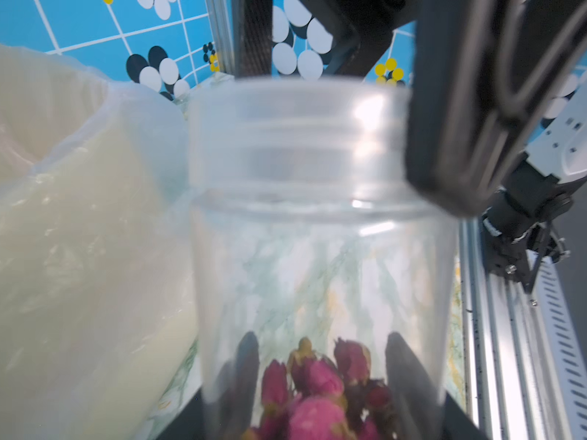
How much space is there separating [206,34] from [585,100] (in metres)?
0.821

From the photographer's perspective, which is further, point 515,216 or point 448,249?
point 515,216

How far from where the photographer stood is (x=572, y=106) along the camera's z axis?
255mm

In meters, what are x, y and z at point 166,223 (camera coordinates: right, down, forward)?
(-0.072, 0.001, 0.150)

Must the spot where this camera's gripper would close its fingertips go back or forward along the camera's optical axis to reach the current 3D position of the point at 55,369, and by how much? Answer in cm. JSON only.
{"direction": "forward", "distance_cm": 1.9}

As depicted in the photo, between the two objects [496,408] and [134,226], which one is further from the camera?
[496,408]

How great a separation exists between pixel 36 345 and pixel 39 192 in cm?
5.5

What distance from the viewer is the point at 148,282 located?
0.481ft

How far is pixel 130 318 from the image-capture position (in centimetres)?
14.3

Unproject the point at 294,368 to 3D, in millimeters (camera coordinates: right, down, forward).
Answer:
(1, 31, 58)

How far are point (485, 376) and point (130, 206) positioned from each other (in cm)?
41.2

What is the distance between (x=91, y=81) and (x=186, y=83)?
2.058 feet

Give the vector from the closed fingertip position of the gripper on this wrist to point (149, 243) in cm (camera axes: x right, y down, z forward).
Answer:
(-8.6, -3.4, 4.5)

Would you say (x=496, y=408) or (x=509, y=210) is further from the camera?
(x=509, y=210)

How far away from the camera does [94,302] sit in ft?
0.404

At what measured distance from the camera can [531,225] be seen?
1.173ft

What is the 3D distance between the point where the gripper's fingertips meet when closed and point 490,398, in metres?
0.333

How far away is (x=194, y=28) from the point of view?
66.0 centimetres

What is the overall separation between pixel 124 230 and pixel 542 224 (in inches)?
20.34

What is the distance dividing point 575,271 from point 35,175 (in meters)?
0.652

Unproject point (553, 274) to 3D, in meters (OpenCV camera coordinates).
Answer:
(0.432, 0.086, 0.372)

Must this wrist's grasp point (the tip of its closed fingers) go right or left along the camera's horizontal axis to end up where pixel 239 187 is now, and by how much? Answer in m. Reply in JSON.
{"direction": "left", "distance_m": 0.021}

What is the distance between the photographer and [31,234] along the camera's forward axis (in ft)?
0.341

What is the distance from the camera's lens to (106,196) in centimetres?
12.3

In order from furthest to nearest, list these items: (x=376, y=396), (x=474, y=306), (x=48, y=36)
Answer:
(x=48, y=36), (x=474, y=306), (x=376, y=396)

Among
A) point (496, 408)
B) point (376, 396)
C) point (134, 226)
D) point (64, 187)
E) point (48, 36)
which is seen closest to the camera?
point (376, 396)

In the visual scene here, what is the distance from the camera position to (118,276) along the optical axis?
130 millimetres
